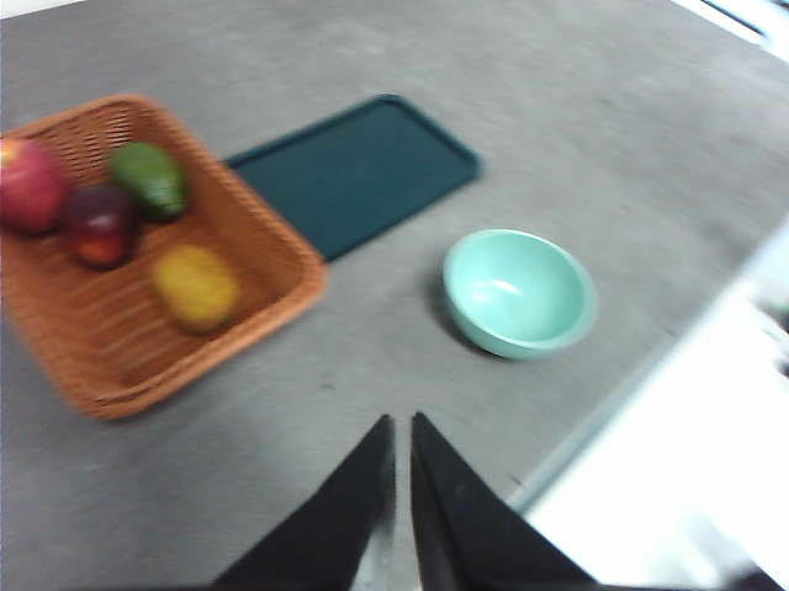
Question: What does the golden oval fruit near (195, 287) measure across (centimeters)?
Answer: Probably around 5.4 cm.

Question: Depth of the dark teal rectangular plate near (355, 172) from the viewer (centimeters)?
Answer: About 58.7 cm.

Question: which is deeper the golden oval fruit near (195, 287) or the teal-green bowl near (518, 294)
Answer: That's the teal-green bowl.

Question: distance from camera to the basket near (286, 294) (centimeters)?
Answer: That's 45.1 cm.

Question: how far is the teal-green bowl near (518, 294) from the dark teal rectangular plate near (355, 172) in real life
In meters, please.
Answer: I'd say 0.217 m.

